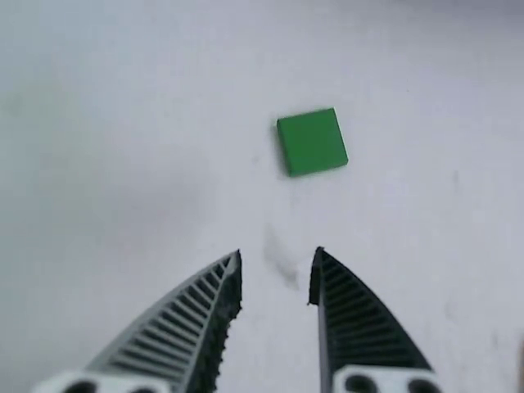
Set the gripper width for the green square: how wide is it? Measure in metres.
0.037 m
what is distance of the green square to the camera
Measure in metres.
0.219 m
